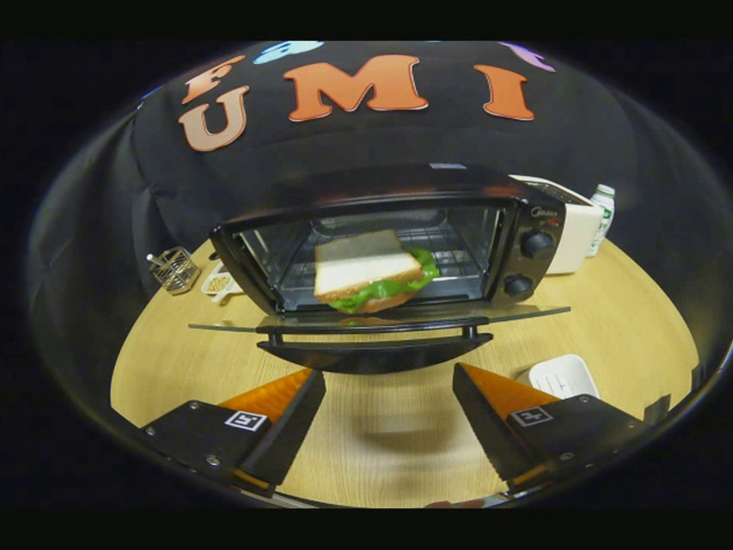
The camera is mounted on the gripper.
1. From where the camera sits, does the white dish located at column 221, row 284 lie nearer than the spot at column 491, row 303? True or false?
False.
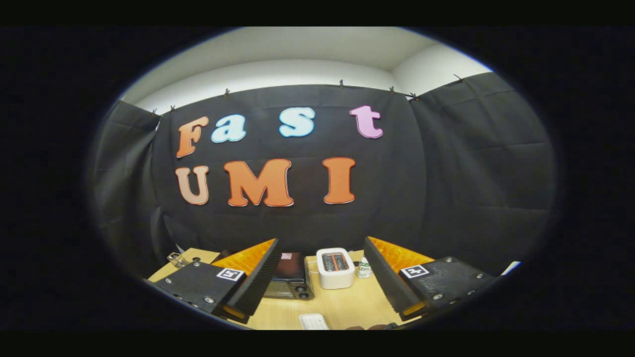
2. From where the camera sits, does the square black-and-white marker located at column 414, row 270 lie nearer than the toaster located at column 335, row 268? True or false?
True.
